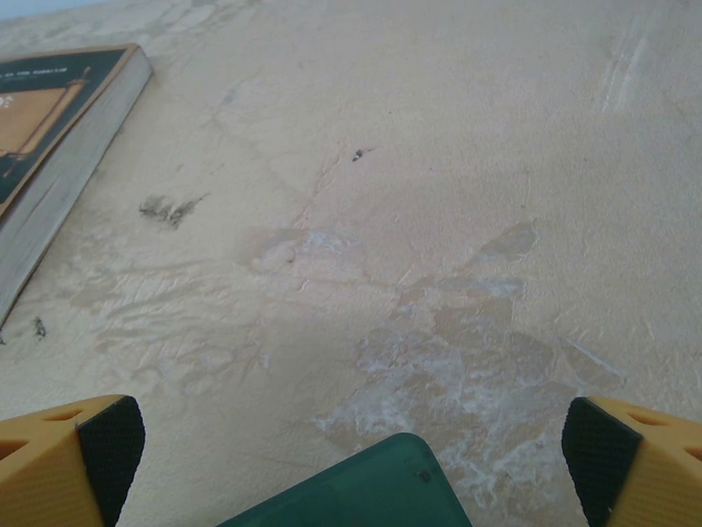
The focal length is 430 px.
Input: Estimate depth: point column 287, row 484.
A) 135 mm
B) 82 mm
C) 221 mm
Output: A) 135 mm
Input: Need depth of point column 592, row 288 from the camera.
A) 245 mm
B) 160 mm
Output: B) 160 mm
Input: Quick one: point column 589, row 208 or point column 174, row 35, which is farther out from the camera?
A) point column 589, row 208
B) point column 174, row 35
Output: B) point column 174, row 35
